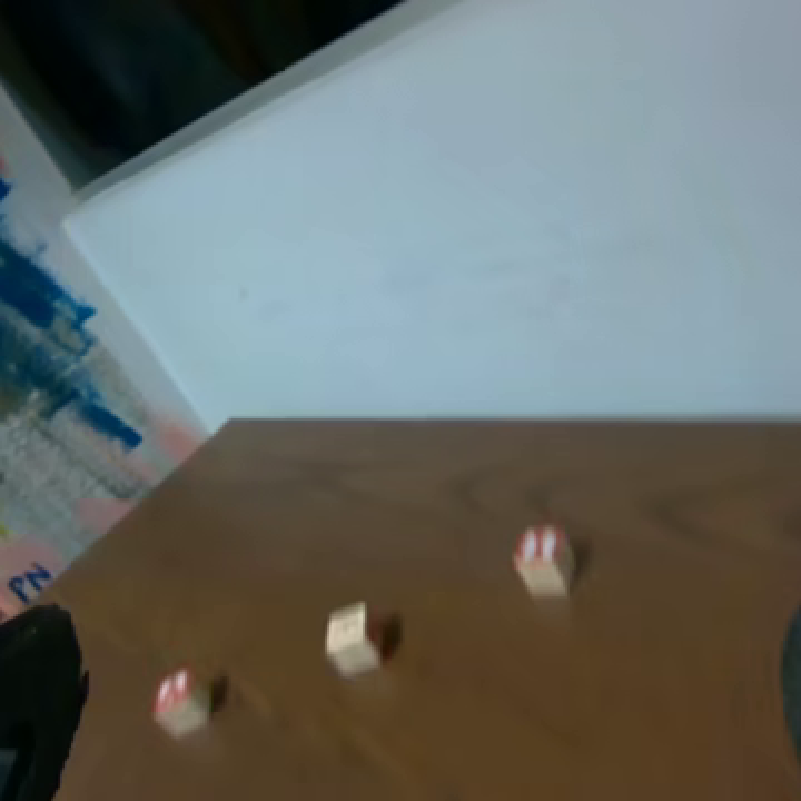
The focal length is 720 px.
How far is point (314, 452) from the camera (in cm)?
86.7
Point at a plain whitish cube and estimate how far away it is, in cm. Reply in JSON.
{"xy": [350, 644], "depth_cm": 51.7}
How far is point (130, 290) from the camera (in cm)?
113.8
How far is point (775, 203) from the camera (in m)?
0.49
